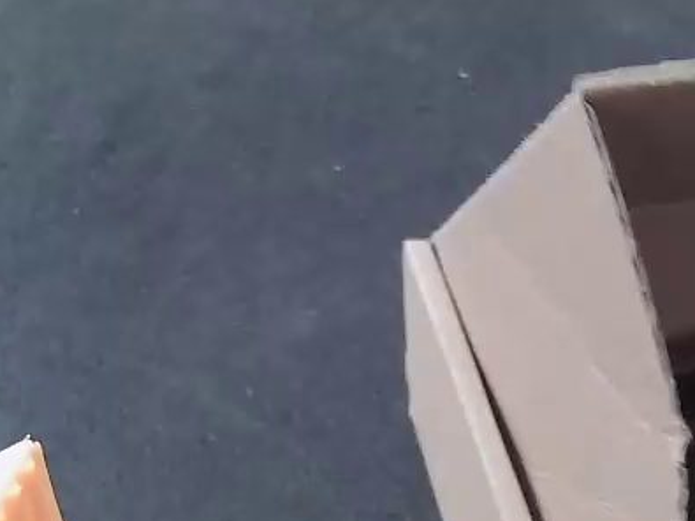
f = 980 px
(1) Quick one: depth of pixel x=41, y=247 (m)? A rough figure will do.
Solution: 0.35
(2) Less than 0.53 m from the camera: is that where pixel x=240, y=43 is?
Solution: yes
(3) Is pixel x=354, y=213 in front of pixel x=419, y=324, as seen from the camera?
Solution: no
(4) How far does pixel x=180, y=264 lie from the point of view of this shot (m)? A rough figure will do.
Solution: 0.34
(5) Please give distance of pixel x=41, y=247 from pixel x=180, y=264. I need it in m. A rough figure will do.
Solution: 0.06
